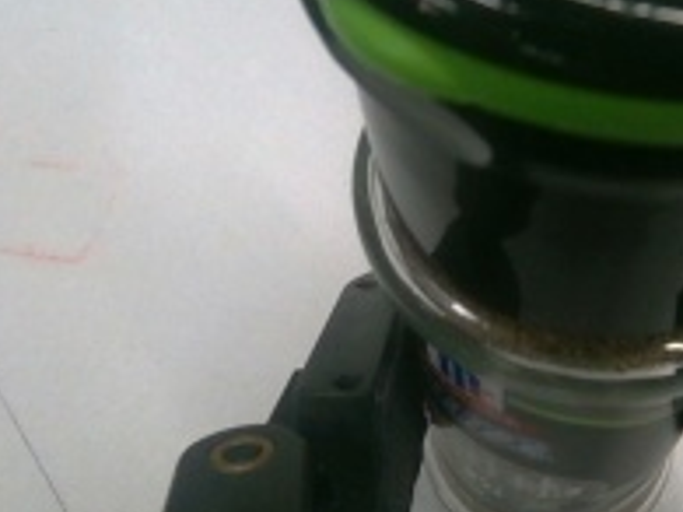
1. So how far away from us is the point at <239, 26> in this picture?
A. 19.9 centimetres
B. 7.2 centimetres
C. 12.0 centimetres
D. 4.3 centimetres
A
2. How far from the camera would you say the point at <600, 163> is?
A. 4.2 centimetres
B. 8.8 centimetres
A
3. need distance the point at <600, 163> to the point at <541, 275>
1.4 centimetres
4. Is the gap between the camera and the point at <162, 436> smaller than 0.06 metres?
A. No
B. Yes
A
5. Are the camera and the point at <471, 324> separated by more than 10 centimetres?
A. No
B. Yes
A
